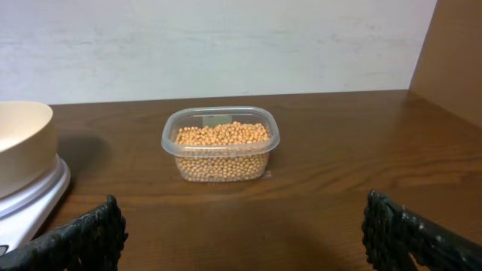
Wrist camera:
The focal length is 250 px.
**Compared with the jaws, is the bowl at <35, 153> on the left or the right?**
Should be left.

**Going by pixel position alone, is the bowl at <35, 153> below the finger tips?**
No.

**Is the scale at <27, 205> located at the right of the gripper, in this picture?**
no

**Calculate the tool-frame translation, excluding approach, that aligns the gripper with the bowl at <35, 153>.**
Move 23.3 centimeters left and 6.3 centimeters down.

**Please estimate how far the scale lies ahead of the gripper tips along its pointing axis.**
I'd say 14.8 centimeters.

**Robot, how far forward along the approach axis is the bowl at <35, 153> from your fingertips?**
Close to 16.8 centimeters.

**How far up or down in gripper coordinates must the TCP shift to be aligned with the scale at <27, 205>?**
You'd move 12.2 centimeters down.

